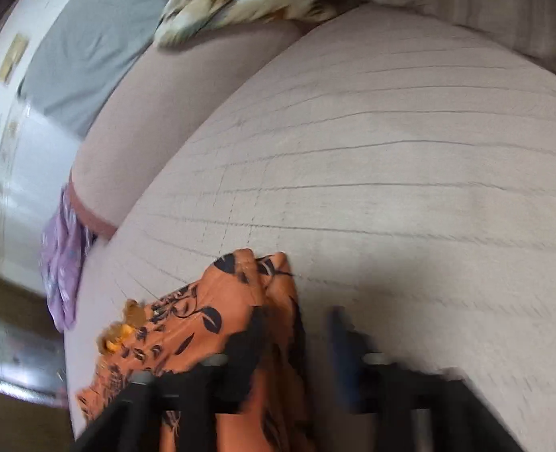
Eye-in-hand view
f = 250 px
1. Between the spot at (x=282, y=42) and the pale quilted cushion at (x=408, y=164), which is further from where the shot was taken?
The spot at (x=282, y=42)
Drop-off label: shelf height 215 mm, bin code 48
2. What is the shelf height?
215 mm
3. Say the depth of the spot at (x=469, y=313).
9.5 cm
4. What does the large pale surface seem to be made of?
It seems to be made of padded fabric with stitched lines across it.
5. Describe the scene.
A wide beige padded surface, like a sofa or bed, fills most of the tilted view. An orange cloth with a dark leaf print lies near the black gripper at the bottom. Other fabrics, including grey and purple ones, are along the left and top edges.
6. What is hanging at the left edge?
It is a purple piece of fabric.
